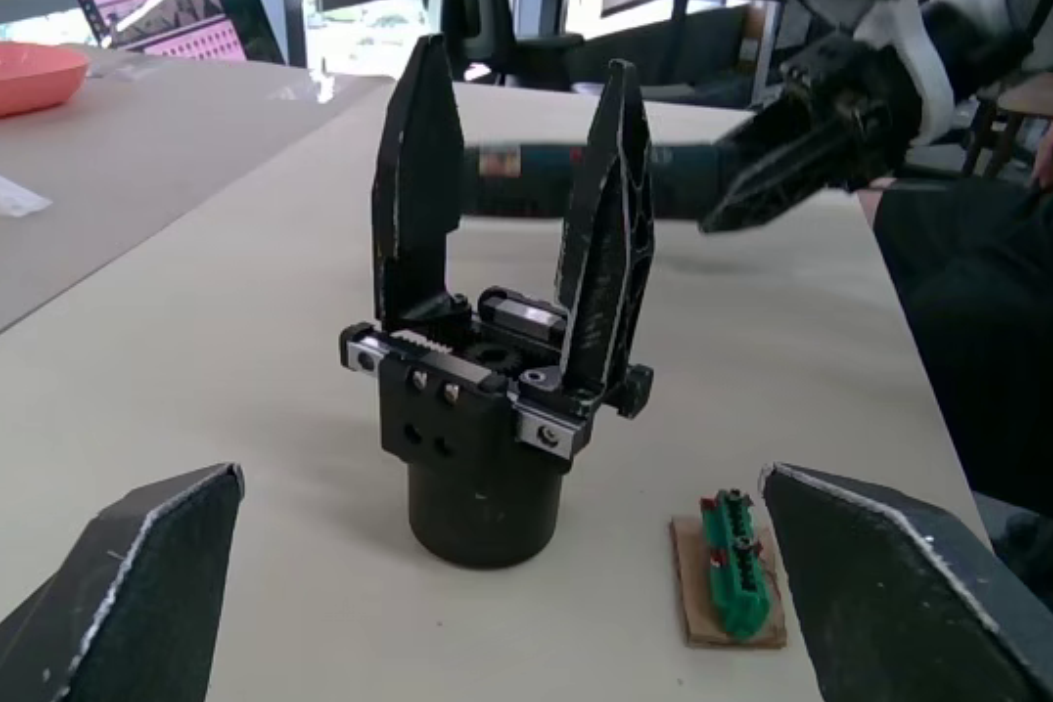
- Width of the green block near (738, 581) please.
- 13 mm
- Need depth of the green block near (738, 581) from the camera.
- 208 mm
